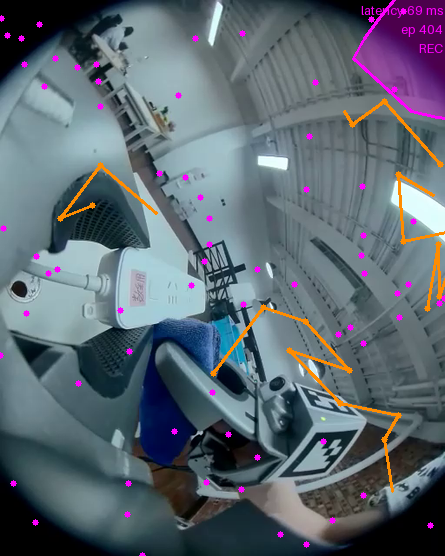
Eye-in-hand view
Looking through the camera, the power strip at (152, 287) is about 10 centimeters away.
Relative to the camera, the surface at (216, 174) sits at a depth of 292 centimeters.
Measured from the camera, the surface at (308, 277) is 329 centimeters away.
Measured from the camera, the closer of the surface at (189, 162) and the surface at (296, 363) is the surface at (189, 162).
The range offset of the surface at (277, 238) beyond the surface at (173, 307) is 424 centimeters.
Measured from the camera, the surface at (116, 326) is 7 centimeters away.
